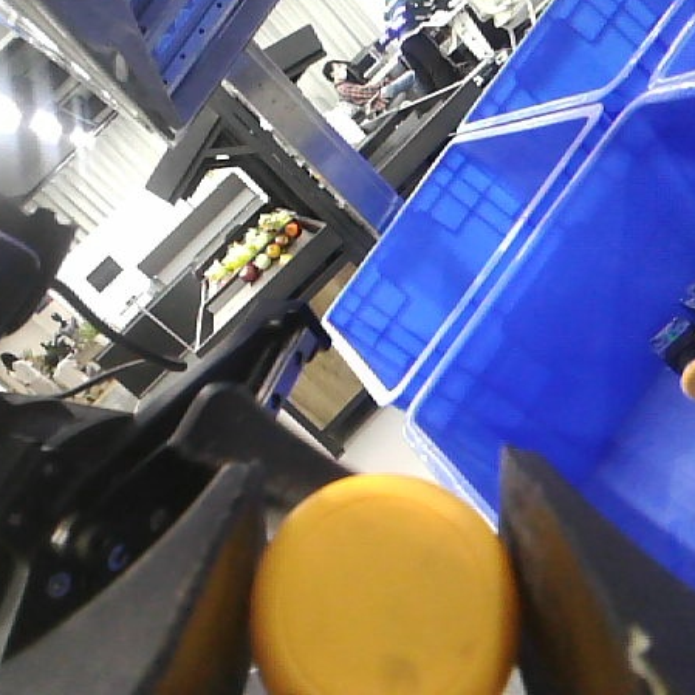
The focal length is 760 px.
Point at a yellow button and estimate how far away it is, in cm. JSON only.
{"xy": [384, 595], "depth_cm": 10.0}
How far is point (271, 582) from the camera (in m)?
0.100
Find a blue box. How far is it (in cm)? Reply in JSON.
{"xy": [398, 314], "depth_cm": 103.2}
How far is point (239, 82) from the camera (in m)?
1.011
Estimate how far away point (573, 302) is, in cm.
61.3
